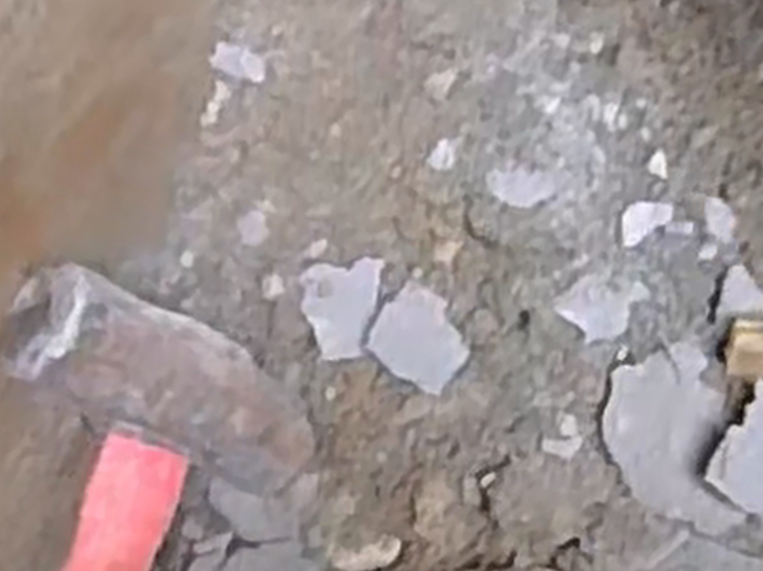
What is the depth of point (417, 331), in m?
0.502
